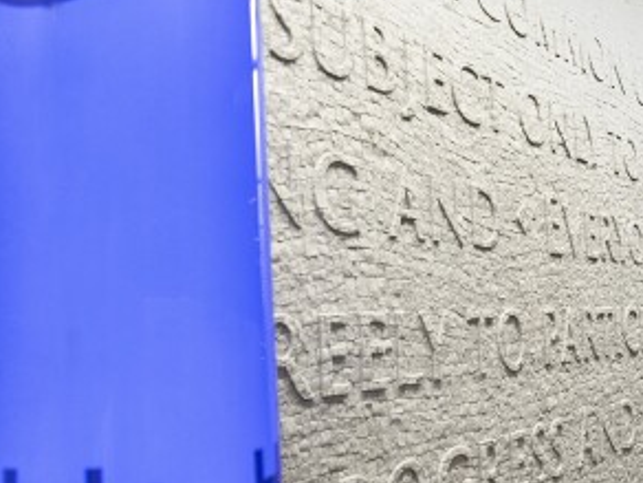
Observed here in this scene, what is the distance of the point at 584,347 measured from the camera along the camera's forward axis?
139 centimetres

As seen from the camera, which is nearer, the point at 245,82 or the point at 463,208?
the point at 245,82

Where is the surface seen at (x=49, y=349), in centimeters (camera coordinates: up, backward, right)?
(-5, -38, -13)

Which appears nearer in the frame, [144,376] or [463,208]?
[144,376]

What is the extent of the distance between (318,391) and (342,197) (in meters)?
0.22

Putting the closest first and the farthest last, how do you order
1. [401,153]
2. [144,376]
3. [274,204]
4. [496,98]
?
[144,376] → [274,204] → [401,153] → [496,98]

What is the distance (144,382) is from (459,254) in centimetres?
76

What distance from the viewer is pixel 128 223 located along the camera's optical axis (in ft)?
1.30

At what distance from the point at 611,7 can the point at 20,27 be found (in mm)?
1544

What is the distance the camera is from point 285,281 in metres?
0.82

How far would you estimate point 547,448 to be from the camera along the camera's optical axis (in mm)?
1249

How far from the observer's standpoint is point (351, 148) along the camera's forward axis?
93 cm

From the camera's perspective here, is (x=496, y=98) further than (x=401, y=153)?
Yes

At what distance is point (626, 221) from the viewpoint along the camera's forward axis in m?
1.62

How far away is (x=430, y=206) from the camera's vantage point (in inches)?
41.1

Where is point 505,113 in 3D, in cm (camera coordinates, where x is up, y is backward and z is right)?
(21, -125, 30)

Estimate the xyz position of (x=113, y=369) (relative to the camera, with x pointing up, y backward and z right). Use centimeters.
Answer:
(-6, -38, -10)

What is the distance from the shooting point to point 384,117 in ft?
3.25

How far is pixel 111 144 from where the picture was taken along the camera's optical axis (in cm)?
39

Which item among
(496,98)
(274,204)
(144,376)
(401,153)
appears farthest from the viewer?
(496,98)

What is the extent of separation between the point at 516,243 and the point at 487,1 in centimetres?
39

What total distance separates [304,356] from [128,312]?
0.45 meters

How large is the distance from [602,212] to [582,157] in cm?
12
